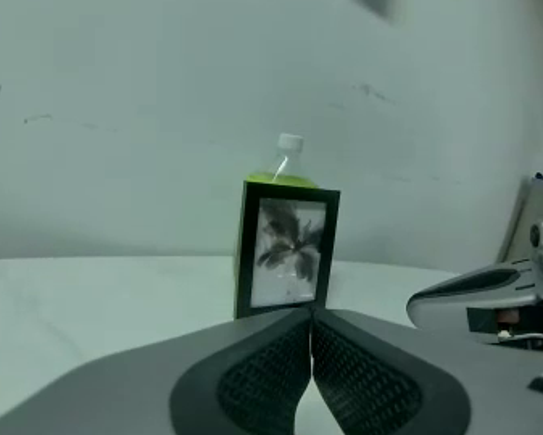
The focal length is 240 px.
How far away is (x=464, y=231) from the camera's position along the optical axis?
0.639 metres

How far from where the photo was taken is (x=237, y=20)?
28.4 centimetres

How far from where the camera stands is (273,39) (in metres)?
0.308

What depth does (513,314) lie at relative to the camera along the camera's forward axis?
0.111m

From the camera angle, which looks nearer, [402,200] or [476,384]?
[476,384]

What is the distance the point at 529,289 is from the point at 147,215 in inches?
16.76

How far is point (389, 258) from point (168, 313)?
0.479 meters

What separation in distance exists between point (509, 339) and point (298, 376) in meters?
0.151

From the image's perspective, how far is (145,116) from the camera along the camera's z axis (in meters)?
0.301

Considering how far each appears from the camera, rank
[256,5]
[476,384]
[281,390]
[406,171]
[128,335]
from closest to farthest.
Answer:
[476,384] → [281,390] → [128,335] → [256,5] → [406,171]

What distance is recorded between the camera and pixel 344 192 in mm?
434

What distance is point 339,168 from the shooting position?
0.414m

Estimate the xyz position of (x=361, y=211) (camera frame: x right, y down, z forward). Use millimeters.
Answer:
(179, -10, 462)

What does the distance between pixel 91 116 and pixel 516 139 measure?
1.243m

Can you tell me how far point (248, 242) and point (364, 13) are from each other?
0.435m

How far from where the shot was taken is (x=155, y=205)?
0.344m

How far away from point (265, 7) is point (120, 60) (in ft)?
0.715

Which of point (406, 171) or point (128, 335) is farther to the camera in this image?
point (406, 171)

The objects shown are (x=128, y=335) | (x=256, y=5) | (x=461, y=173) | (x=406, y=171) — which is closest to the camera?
(x=128, y=335)

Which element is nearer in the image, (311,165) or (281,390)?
(281,390)

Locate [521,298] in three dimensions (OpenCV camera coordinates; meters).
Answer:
(0.155, 0.057, 0.104)

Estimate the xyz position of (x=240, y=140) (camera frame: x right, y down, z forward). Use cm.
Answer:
(-4.7, -11.2, 35.0)

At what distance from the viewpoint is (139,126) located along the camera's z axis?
0.303 metres
